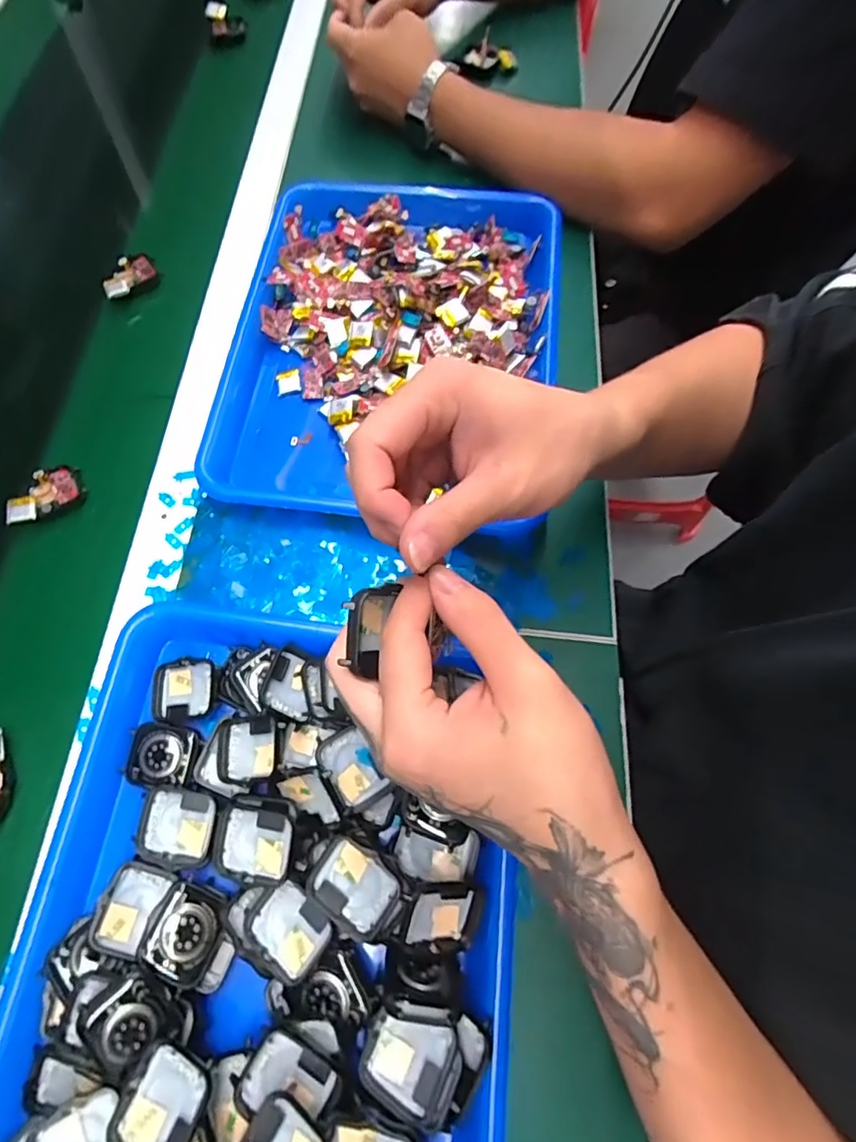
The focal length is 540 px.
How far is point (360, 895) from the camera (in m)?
0.273
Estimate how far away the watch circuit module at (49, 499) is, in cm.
41.5
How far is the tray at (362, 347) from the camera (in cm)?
43.4
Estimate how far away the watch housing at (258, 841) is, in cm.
29.6
